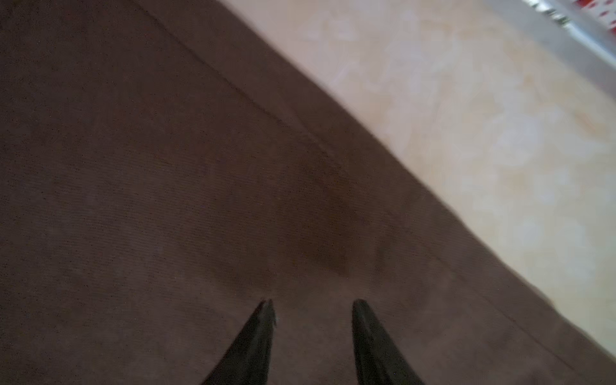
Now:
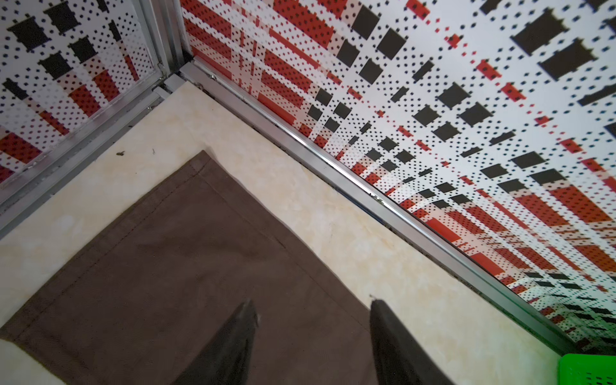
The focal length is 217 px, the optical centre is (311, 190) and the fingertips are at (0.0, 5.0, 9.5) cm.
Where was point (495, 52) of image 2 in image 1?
out of view
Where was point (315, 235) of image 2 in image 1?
[394, 104]
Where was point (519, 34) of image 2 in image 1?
out of view
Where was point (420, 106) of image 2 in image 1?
out of view
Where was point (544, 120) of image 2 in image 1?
out of view
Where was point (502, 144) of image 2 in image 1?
out of view
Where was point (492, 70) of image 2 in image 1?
out of view
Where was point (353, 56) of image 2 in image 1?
out of view
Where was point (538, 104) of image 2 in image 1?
out of view
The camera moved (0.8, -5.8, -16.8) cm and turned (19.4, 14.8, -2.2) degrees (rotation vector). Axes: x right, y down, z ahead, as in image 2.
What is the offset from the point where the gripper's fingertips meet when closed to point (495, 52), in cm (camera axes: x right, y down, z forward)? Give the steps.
Match in image 1: out of view, so can't triangulate
Estimated depth ≈ 17.7 cm
Right of the camera ≈ 15.1 cm
Down from the camera ≈ -10.6 cm
Offset = (right, down, depth) - fingertips = (15.1, -10.6, 17.7) - (0.0, 5.0, 9.5) = (15.1, -15.6, 8.2) cm
Is that point where the fingertips would close? no
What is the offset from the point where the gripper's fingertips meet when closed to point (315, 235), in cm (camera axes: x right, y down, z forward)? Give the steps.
Match in image 1: (394, 104)
Lens distortion: small, but non-square pixels can throw off triangulation
Estimated depth ≈ 30.0 cm
Right of the camera ≈ 0.6 cm
Down from the camera ≈ 5.8 cm
Offset = (right, down, depth) - fingertips = (0.6, 5.8, 30.0) - (0.0, 5.0, 9.5) = (0.6, 0.8, 20.5) cm
Is that point where the fingertips would close? no
